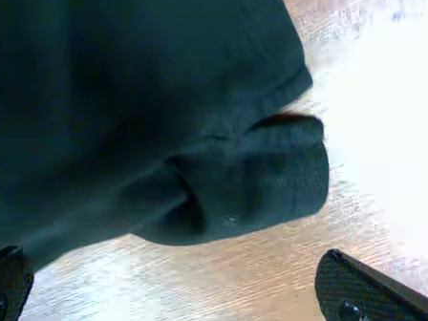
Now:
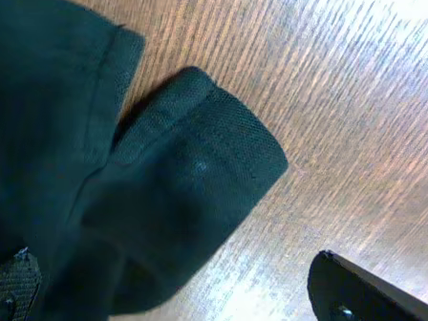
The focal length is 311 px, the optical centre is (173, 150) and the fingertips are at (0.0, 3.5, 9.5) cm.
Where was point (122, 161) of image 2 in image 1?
[241, 143]
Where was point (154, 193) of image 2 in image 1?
[236, 175]
